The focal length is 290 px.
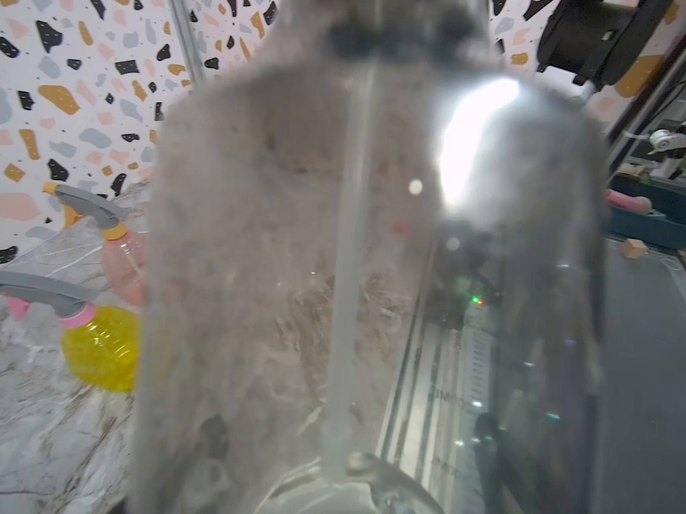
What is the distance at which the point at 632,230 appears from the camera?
67.1cm

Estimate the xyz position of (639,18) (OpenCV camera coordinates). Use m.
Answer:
(0.303, -0.228, 0.291)

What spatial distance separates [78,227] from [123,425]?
428mm

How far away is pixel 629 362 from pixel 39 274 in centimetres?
103.4

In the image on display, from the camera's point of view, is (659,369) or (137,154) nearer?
(659,369)

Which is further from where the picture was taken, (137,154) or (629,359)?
(137,154)

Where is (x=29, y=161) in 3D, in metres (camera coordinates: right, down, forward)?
(-0.578, -0.166, 0.560)

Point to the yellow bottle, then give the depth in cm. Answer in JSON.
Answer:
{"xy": [101, 346], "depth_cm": 34.1}

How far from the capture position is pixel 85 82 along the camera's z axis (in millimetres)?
617

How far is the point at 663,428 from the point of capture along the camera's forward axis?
403 mm

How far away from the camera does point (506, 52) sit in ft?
1.856

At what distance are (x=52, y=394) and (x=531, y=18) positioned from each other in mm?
941

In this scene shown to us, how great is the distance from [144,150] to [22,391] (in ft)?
1.873

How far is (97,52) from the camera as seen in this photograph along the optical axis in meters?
0.623

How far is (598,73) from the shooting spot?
320 millimetres

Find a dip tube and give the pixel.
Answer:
(350, 267)

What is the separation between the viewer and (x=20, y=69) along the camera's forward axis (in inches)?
20.71

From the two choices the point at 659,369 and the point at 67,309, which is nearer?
the point at 67,309

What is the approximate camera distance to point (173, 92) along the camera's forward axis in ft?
2.647
